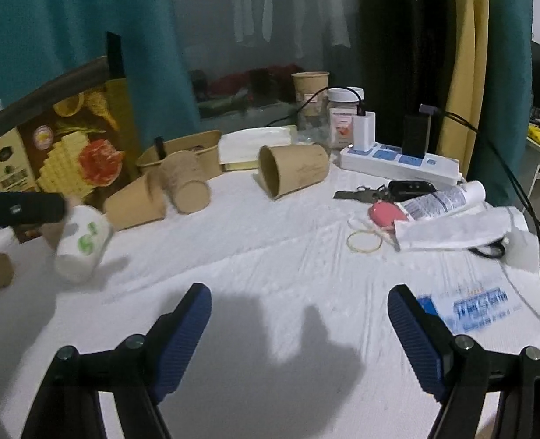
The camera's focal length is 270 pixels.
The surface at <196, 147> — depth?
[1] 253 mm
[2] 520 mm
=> 2
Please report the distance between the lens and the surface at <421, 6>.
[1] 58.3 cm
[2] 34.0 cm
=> 1
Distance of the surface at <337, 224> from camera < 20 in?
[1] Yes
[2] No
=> 1
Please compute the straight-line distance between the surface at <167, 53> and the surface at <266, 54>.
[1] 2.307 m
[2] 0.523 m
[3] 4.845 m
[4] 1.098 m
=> 2
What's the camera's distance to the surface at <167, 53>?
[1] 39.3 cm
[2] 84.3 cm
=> 1
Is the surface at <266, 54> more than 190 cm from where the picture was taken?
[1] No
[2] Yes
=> 1
